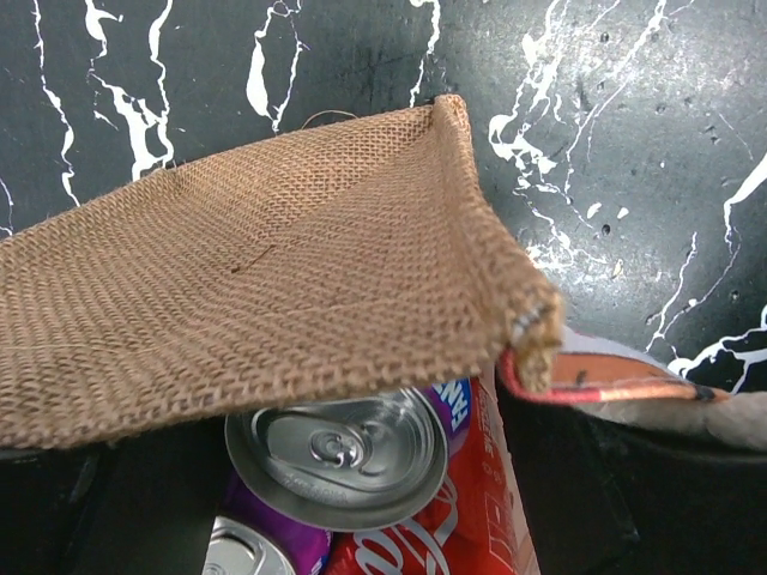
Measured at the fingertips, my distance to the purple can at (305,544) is 6 centimeters.
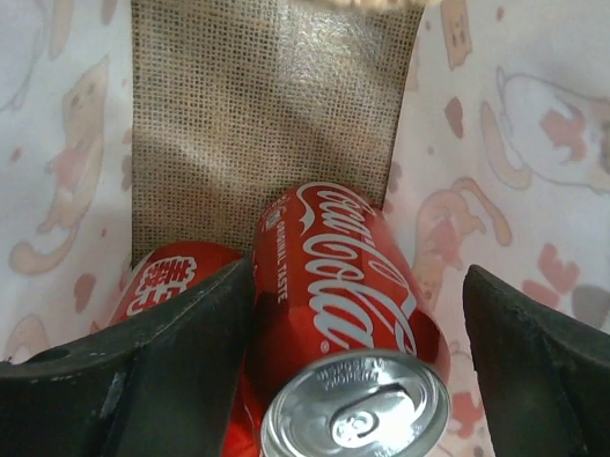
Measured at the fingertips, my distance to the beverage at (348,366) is 4 centimeters.
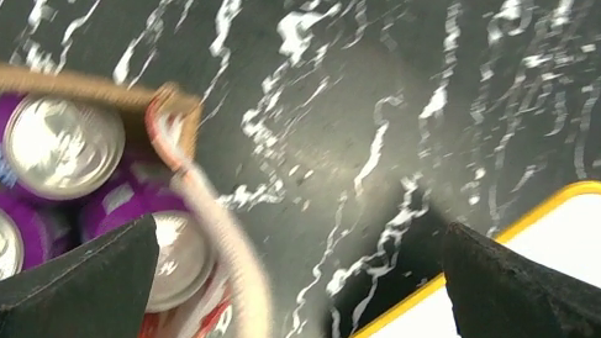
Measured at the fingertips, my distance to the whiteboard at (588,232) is 20 centimeters.
